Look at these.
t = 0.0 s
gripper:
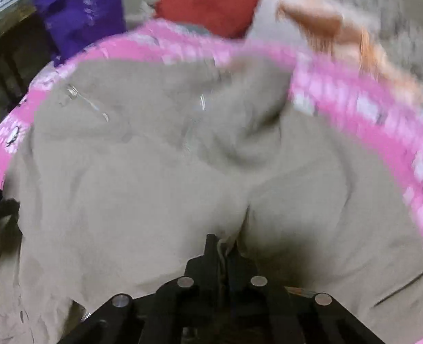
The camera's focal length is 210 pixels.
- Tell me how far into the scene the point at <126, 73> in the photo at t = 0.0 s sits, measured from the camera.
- roughly 222 millimeters
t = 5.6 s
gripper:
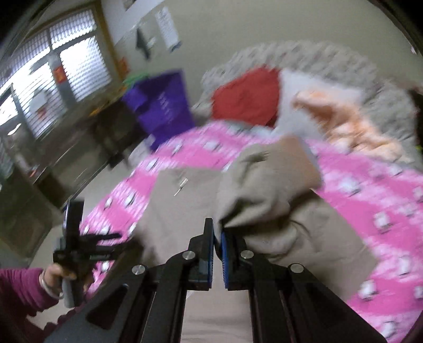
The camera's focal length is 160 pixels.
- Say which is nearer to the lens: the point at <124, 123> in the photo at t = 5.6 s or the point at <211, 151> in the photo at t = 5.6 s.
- the point at <211, 151> in the photo at t = 5.6 s
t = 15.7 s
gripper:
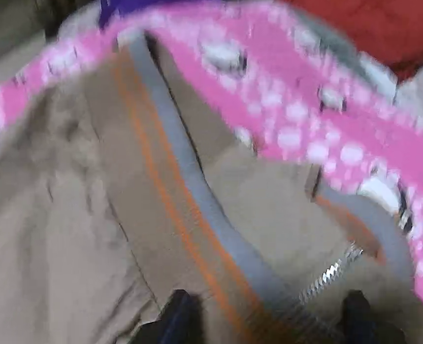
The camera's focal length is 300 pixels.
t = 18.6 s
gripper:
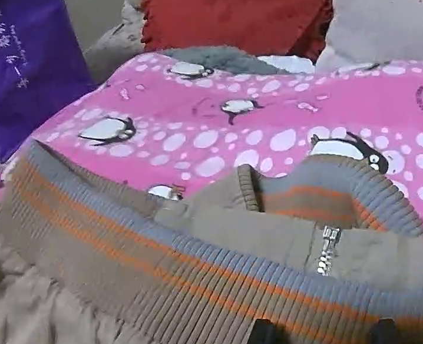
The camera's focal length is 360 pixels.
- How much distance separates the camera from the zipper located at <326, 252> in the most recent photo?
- roughly 125 millimeters
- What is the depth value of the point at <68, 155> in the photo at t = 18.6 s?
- roughly 267 millimeters
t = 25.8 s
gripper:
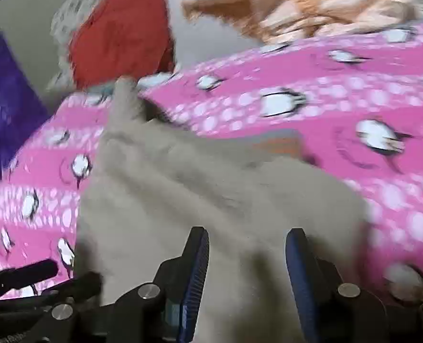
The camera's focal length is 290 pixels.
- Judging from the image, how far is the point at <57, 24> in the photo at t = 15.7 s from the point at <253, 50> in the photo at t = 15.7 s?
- roughly 2118 millimeters
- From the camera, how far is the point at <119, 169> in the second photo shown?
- roughly 1795 millimeters
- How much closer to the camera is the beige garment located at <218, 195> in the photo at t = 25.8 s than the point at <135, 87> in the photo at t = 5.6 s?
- 326 millimeters
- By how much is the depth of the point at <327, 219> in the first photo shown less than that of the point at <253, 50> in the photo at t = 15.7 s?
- 146 millimeters
